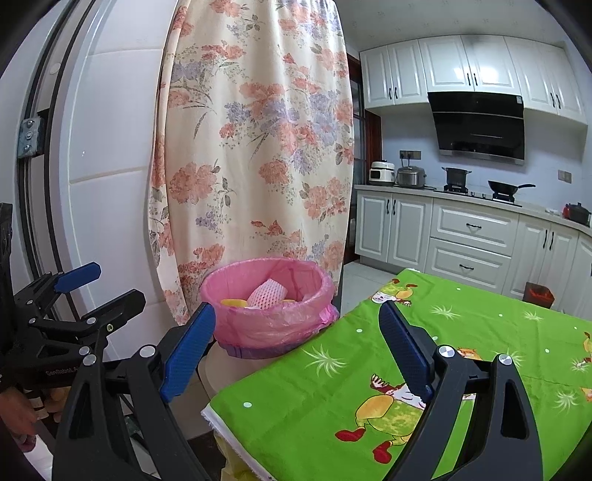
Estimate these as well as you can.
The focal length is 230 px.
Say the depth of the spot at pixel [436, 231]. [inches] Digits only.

62.0

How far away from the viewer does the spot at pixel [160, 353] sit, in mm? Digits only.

72

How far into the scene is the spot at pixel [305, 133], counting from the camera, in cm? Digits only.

64.4

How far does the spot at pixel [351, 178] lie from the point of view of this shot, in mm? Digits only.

822

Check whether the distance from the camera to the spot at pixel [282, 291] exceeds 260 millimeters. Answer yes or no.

Yes.

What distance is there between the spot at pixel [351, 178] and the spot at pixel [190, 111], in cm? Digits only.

61.0

